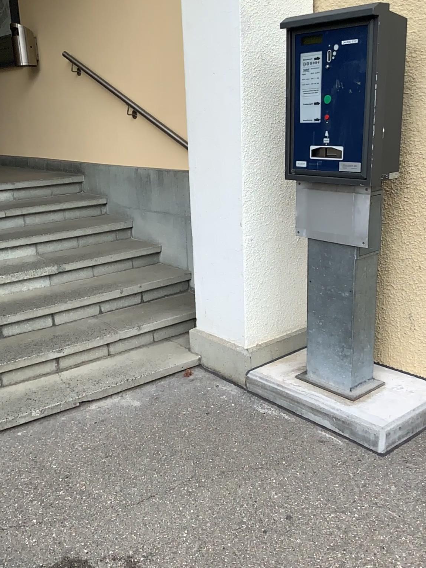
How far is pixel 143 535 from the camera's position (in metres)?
2.10

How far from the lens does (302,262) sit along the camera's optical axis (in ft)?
10.3

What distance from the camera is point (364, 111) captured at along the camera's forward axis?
2350 mm

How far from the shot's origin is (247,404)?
9.72 ft

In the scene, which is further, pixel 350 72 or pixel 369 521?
pixel 350 72

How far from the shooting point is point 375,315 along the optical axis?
3.04 m

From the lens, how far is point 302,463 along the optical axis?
2485 mm

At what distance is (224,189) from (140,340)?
1063 millimetres

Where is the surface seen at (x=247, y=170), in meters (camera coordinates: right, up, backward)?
(0.16, 0.55, -2.87)

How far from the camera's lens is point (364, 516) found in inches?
85.4

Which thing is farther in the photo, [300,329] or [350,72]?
[300,329]

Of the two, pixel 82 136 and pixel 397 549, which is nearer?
pixel 397 549

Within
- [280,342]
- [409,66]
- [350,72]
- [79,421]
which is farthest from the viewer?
[280,342]

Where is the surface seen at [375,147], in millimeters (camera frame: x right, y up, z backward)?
(674, 565, -2465)

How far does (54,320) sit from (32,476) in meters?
1.19

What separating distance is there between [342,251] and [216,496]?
116 centimetres

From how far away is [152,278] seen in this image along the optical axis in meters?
3.97

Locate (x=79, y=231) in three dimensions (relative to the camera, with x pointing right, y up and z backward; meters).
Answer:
(-0.95, 0.37, -4.21)

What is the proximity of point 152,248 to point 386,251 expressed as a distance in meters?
1.83

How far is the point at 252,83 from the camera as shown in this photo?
110 inches

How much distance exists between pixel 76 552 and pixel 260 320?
1.48 metres

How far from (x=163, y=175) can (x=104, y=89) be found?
90 cm

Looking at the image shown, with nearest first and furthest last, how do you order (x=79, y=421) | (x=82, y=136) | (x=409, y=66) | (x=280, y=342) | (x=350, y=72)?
1. (x=350, y=72)
2. (x=409, y=66)
3. (x=79, y=421)
4. (x=280, y=342)
5. (x=82, y=136)
